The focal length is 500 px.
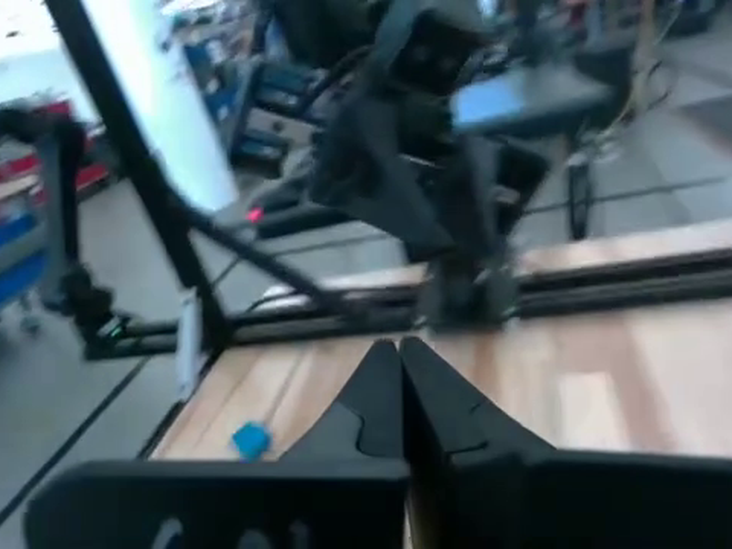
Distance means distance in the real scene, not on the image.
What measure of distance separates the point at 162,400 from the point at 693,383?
1.975 feet

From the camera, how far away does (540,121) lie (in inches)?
34.47

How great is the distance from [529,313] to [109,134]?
54.5 centimetres

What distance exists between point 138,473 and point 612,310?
2.028ft

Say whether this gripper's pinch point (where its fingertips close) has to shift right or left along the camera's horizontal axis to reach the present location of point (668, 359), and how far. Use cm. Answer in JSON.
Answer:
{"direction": "right", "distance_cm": 28.7}

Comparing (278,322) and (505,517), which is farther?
(278,322)

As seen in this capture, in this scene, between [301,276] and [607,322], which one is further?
[301,276]

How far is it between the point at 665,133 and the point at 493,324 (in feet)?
11.479

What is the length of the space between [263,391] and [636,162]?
3175 millimetres

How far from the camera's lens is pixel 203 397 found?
633 mm

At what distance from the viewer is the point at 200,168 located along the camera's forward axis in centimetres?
381.3

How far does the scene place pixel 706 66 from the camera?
4255mm

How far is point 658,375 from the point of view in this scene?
0.475m

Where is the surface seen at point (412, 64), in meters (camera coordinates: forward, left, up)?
(0.263, -0.024, 0.111)

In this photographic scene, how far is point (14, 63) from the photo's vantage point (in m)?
3.336

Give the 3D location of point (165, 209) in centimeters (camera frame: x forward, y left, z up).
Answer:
(62.5, 25.8, 8.3)

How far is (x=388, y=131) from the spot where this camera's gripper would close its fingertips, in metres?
0.162

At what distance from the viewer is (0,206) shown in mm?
2781

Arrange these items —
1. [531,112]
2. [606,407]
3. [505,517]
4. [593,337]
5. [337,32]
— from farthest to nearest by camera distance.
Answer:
[531,112] → [593,337] → [606,407] → [337,32] → [505,517]

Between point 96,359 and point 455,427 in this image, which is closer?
point 455,427

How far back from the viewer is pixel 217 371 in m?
0.680

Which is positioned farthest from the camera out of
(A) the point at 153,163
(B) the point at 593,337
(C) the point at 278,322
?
(C) the point at 278,322

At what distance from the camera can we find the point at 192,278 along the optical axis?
2.210 feet

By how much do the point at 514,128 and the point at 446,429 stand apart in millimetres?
892

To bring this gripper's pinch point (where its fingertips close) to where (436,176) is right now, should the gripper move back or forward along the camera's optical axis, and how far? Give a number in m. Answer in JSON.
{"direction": "forward", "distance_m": 0.165}

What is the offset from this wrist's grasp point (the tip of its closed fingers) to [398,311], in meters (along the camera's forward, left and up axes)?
(0.544, -0.036, -0.030)

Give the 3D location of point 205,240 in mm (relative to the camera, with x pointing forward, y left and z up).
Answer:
(705, 233, 49)
